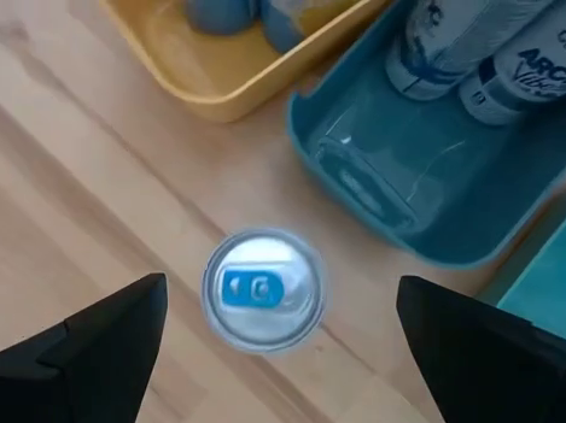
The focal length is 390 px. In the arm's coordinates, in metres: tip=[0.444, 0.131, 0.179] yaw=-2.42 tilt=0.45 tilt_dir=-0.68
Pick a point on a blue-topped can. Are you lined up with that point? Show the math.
Blue-topped can: pixel (262, 289)
Spot straight below the gripper: (283, 275)
Offset right in the image ≈ -0.009 m
Offset up in the image ≈ -0.006 m
Image right, in the arm's axes = (cos(yaw), sin(yaw)) = (cos(-2.42), sin(-2.42)) = (-0.751, -0.661)
Image up, in the arm's axes = (-sin(yaw), cos(yaw)) = (0.661, -0.751)
Move = offset right · image right + offset up · image up = -0.009 · (-0.751, -0.661) + (-0.006) · (0.661, -0.751) = (0.003, 0.010) m
Goal = tip + move = (0.444, 0.131) + (0.003, 0.010) = (0.447, 0.141) m
Distance to move = √(0.003² + 0.010²) = 0.010 m
Lined up (within 0.02 m)? 0.010 < 0.02, so yes
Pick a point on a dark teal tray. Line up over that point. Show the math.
Dark teal tray: pixel (427, 181)
Spot straight below the gripper: (283, 275)
Offset right in the image ≈ 0.109 m
Offset up in the image ≈ 0.063 m
Image right, in the arm's axes = (cos(yaw), sin(yaw)) = (cos(-2.42), sin(-2.42)) = (-0.751, -0.661)
Image up, in the arm's axes = (-sin(yaw), cos(yaw)) = (0.661, -0.751)
Move = offset right · image right + offset up · image up = 0.109 · (-0.751, -0.661) + 0.063 · (0.661, -0.751) = (-0.040, -0.119) m
Goal = tip + move = (0.444, 0.131) + (-0.040, -0.119) = (0.404, 0.012) m
Distance to move = √((-0.040)² + (-0.119)²) = 0.126 m
Already lined up (within 0.02 m)? 0.126 ≥ 0.02, so no
